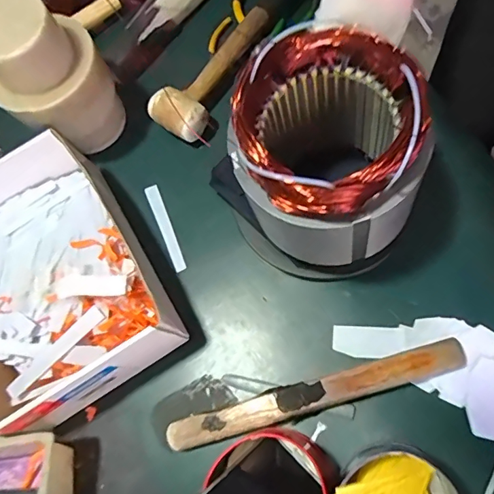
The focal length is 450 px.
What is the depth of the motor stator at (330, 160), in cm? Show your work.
Edges: (330, 26), (330, 268)
Actual size ≈ 20.8 cm
Apparent size = 268 − 26 = 242 px
Distance from the camera = focal length × actual size ÷ apparent size = 450 × 20.8 ÷ 242 = 38.7 cm
